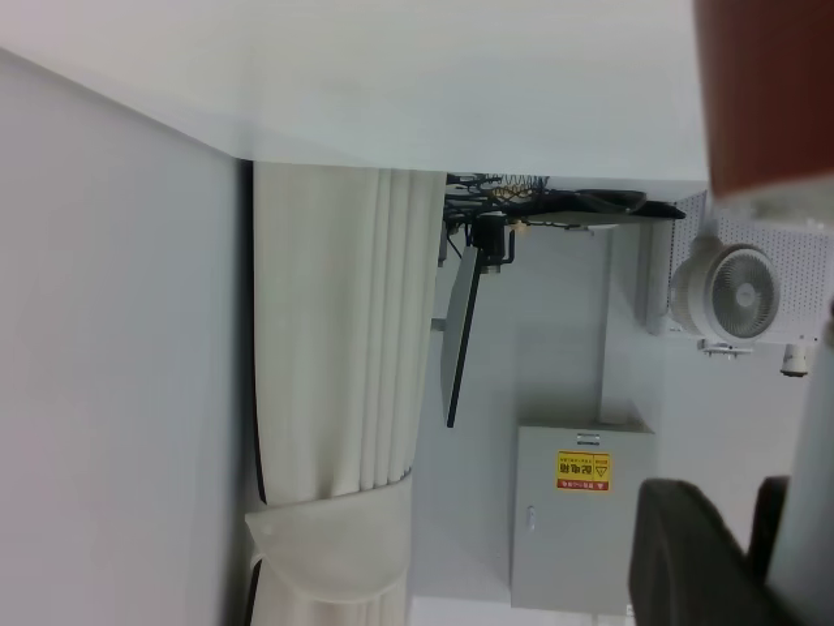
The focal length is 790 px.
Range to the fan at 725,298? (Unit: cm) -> Depth: 284 centimeters.
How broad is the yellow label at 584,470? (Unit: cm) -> About 22 centimeters, judging by the image.
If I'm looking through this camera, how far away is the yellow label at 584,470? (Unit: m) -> I'd say 3.27 meters.
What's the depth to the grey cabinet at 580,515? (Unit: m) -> Its depth is about 3.28 meters.
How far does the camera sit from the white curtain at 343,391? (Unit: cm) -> Somewhere near 74 centimeters.
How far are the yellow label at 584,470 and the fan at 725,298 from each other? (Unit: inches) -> Estimated: 36 inches.
